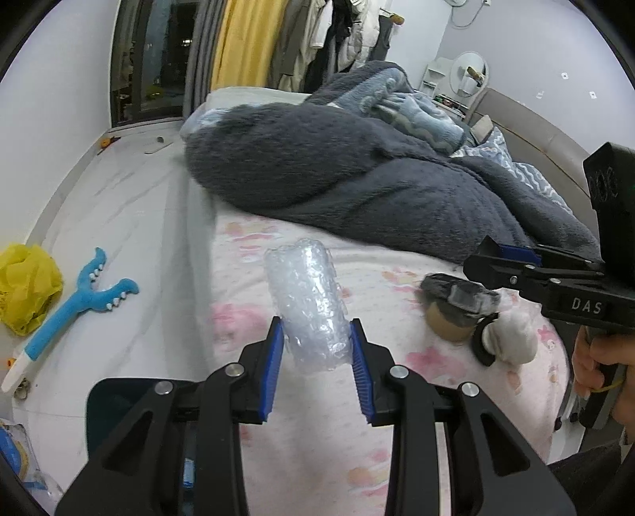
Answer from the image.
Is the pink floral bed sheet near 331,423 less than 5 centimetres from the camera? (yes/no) no
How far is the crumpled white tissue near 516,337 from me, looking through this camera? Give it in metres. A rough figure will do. 0.17 metres
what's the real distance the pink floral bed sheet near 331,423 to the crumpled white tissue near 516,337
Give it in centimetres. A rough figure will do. 20 centimetres
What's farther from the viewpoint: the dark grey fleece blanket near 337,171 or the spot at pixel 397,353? the dark grey fleece blanket near 337,171
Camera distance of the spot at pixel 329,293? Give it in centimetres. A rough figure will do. 11 centimetres
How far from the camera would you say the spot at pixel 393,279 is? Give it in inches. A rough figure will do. 9 inches
